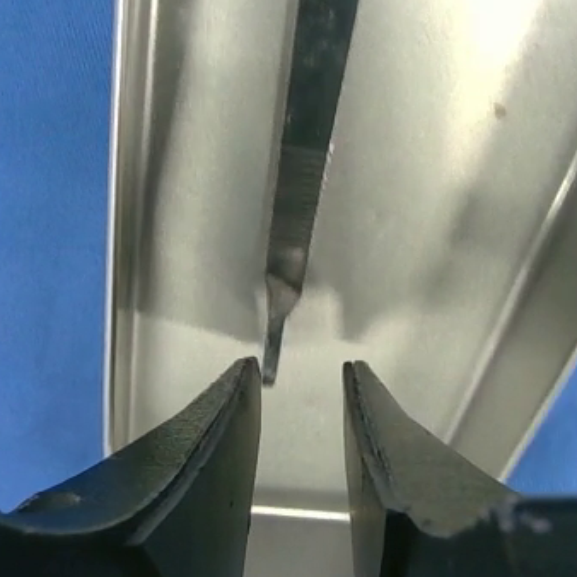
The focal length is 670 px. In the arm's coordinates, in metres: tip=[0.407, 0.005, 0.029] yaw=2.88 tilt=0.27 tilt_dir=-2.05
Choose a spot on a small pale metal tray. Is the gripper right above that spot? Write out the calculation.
Small pale metal tray: pixel (559, 34)
Spot straight below the gripper: (302, 334)
Gap right in the picture ≈ 0.048 m
Gap up in the picture ≈ 0.070 m
Picture right, in the arm's axes = (cos(yaw), sin(yaw)) = (cos(2.88), sin(2.88)) = (-0.966, 0.259)
Picture up, in the arm's axes = (-sin(yaw), cos(yaw)) = (-0.259, -0.966)
Move = gap right · picture right + gap up · picture up = 0.048 · (-0.966, 0.259) + 0.070 · (-0.259, -0.966) = (-0.064, -0.055) m
Goal = tip + move = (0.407, 0.005) + (-0.064, -0.055) = (0.343, -0.050) m
Distance to move = √((-0.064)² + (-0.055)²) = 0.084 m
Lined up (within 0.02 m)? 0.084 ≥ 0.02, so no
